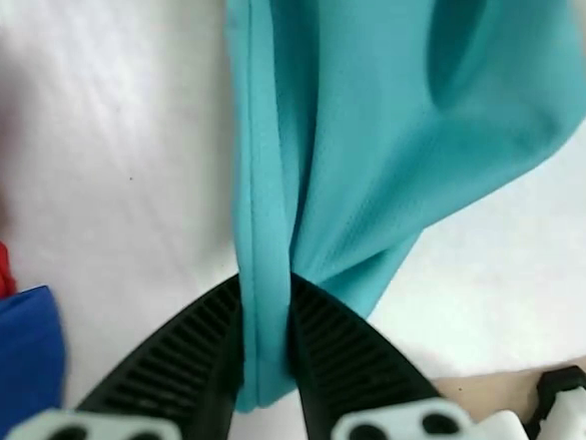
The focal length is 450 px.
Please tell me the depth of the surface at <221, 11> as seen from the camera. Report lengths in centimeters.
14 cm
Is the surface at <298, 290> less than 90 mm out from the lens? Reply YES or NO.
NO
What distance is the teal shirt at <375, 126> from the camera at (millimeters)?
142 mm
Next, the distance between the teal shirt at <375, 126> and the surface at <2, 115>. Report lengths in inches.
5 in
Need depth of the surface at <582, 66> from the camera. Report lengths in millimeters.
137 mm
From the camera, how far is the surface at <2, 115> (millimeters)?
162 mm
